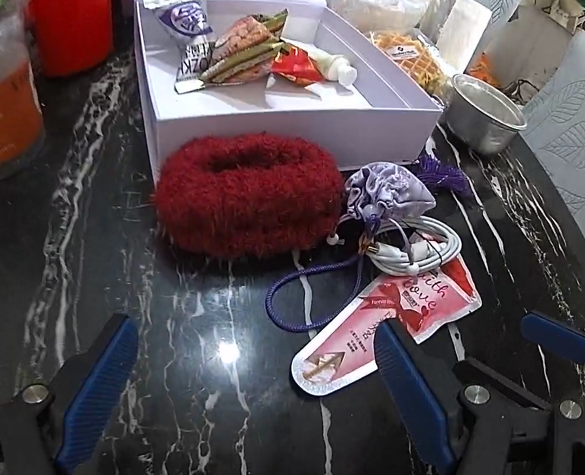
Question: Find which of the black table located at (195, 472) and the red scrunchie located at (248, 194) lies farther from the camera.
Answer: the red scrunchie

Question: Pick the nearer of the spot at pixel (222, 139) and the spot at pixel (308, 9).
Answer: the spot at pixel (222, 139)

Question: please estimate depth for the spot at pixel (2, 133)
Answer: approx. 173mm

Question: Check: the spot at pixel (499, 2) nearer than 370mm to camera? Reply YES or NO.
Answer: NO

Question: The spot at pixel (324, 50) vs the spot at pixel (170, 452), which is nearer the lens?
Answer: the spot at pixel (170, 452)

